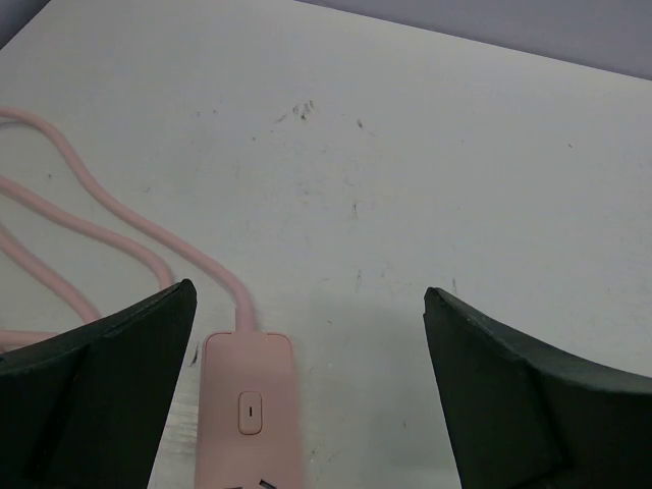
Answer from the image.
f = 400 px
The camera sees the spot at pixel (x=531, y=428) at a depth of 7.3 centimetres.
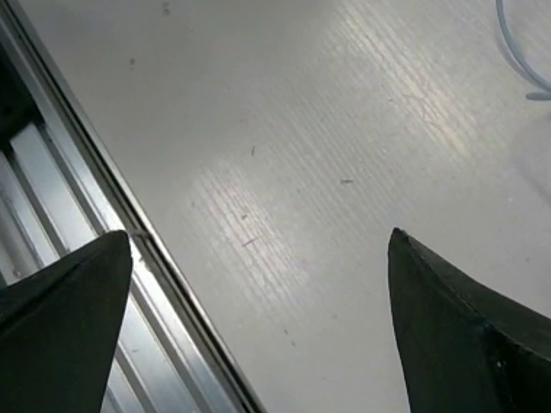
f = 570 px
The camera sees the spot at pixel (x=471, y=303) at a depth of 9.6 centimetres.
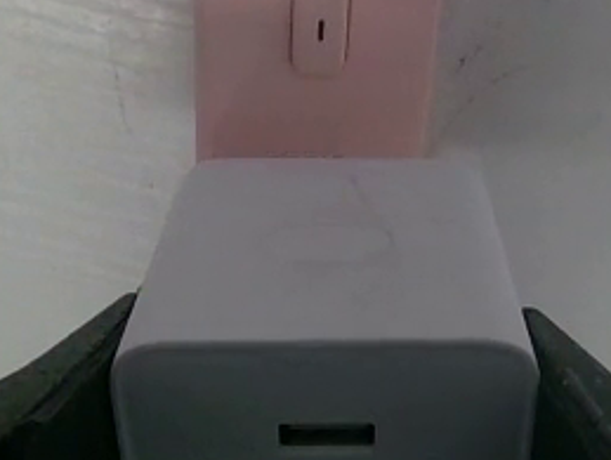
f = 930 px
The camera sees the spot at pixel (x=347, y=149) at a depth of 17.6 centimetres.
